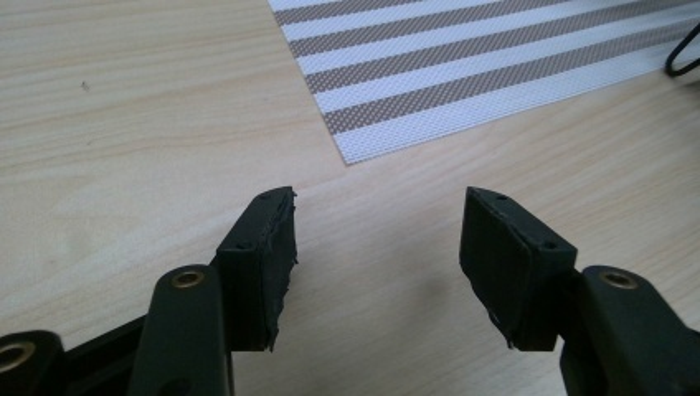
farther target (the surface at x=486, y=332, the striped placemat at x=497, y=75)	The striped placemat at x=497, y=75
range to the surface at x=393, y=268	118mm
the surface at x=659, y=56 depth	185mm
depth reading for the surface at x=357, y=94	151mm
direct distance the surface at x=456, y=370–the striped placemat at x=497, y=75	130mm
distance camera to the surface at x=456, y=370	105mm
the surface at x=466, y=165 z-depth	140mm
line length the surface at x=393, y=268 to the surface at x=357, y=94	76mm
